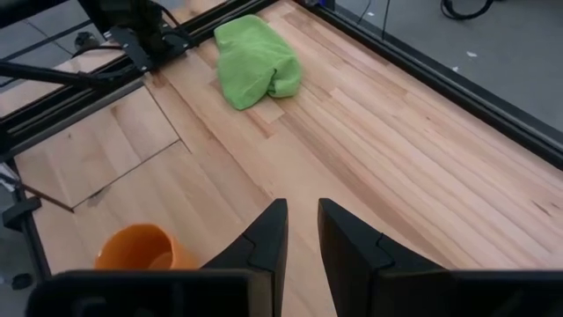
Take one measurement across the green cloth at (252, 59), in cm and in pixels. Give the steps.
Actual span: about 16.1 cm
Opposite edges: (218, 70), (291, 48)
Apparent span = sqrt((291 - 218)^2 + (70 - 48)^2) = 76 px
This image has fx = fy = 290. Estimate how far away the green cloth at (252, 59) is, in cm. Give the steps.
Distance from the camera = focal length * actual span / apparent span = 290 * 16.1 / 76 = 61.4 cm
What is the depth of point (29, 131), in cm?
58.0
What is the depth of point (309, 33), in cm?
67.7
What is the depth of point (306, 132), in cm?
53.1
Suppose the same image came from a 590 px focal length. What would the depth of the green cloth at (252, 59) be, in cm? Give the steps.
Distance from the camera = focal length * actual span / apparent span = 590 * 16.1 / 76 = 125.0 cm
